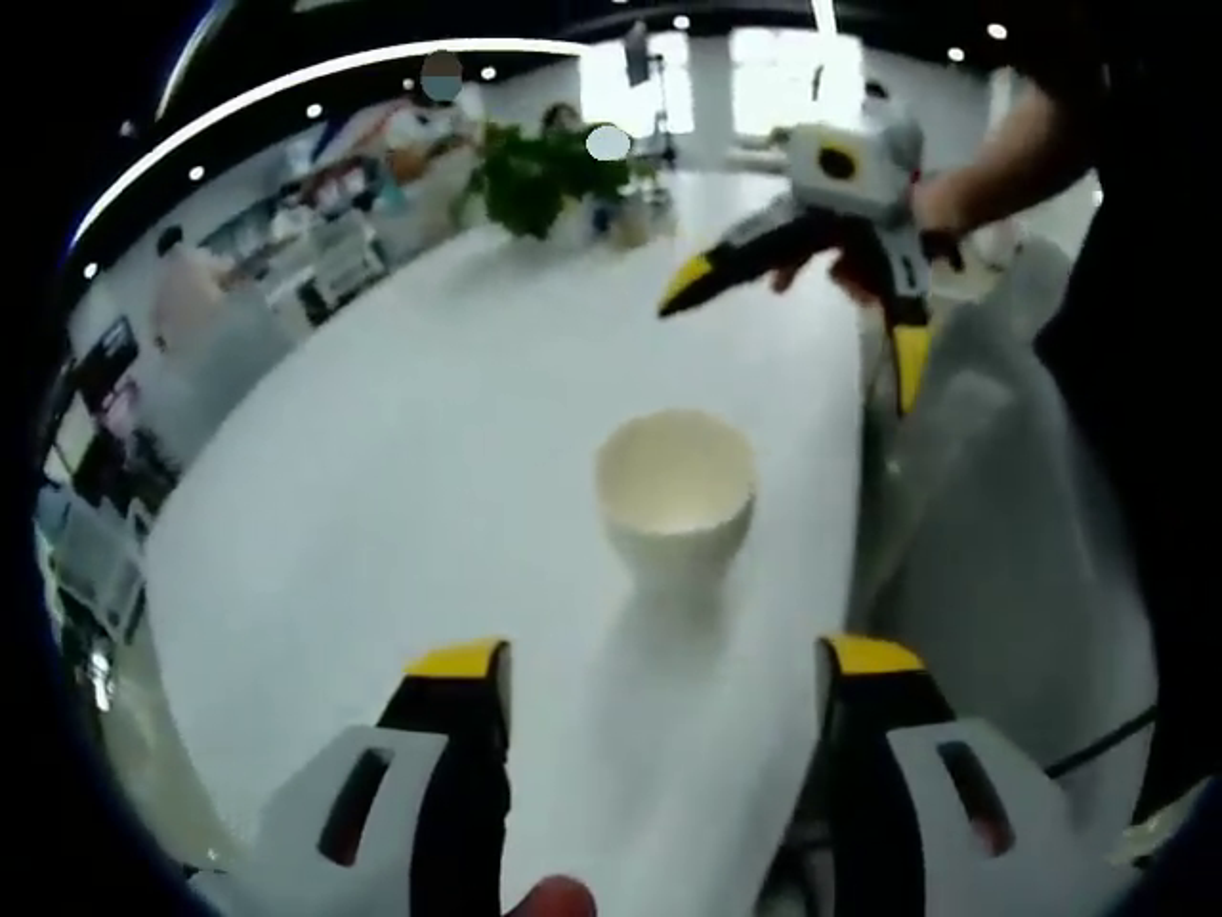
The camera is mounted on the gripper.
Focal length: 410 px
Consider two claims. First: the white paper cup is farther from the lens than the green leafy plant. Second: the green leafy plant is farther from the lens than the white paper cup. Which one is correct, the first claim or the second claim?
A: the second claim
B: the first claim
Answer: A
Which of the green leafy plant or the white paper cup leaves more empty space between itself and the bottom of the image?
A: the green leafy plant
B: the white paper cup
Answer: A
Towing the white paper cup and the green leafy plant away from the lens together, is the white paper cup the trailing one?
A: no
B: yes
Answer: B
